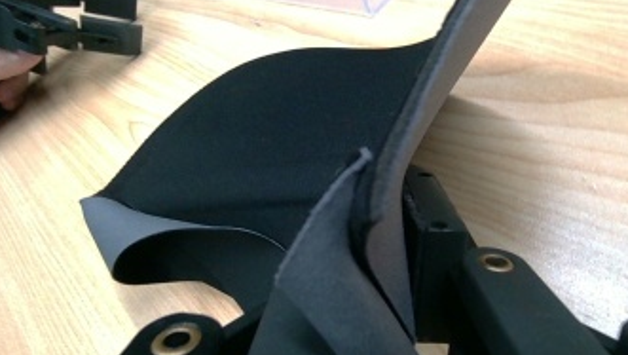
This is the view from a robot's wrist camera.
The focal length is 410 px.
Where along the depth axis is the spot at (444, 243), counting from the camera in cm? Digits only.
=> 7.5
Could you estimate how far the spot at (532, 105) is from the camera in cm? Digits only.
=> 16.6
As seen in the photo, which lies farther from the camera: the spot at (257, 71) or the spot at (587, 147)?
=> spot at (257, 71)
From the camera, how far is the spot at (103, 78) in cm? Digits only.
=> 33.7
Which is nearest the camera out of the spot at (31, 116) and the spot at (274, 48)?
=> spot at (274, 48)
